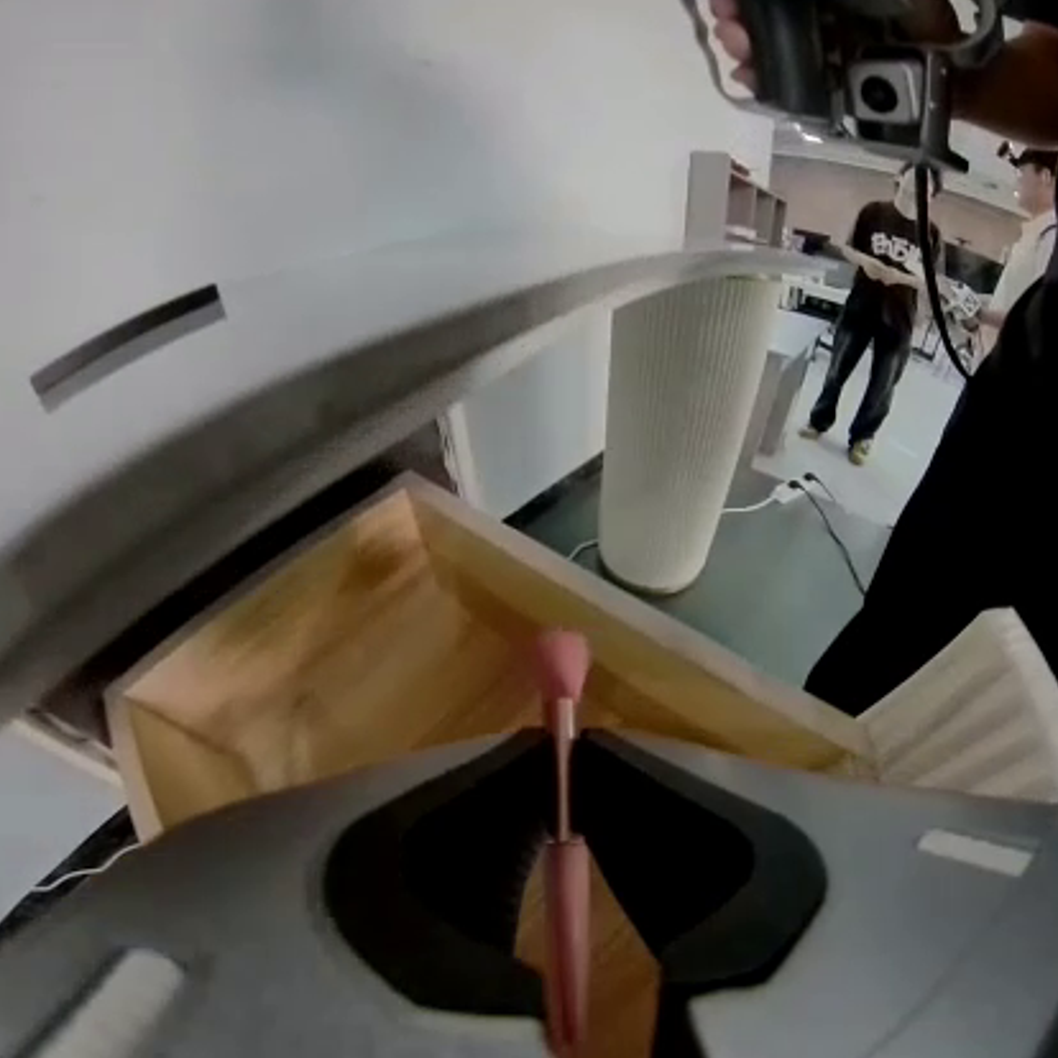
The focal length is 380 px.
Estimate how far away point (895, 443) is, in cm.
202.3
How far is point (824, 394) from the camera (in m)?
1.962
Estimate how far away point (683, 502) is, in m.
0.757
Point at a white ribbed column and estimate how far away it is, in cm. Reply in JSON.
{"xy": [691, 351], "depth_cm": 53.9}
